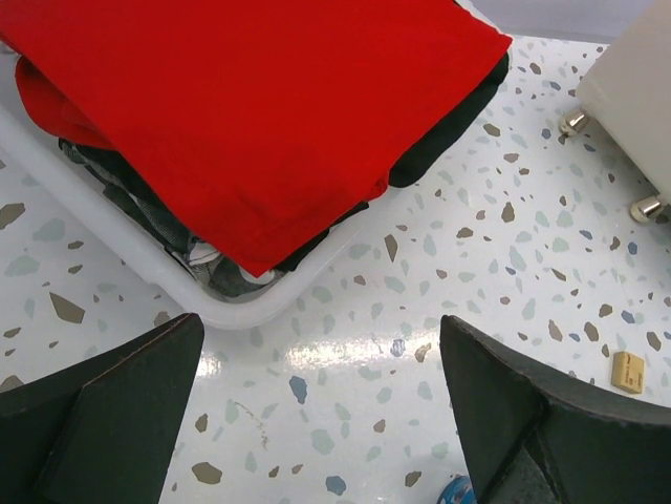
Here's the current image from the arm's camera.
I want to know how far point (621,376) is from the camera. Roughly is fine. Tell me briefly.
Estimated at 37 centimetres.
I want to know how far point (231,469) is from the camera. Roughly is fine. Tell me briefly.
Estimated at 29 centimetres.
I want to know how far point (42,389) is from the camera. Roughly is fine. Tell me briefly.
Estimated at 8 centimetres.
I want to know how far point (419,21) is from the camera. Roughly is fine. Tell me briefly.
Estimated at 30 centimetres.
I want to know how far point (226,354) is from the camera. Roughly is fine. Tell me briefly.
Estimated at 31 centimetres.
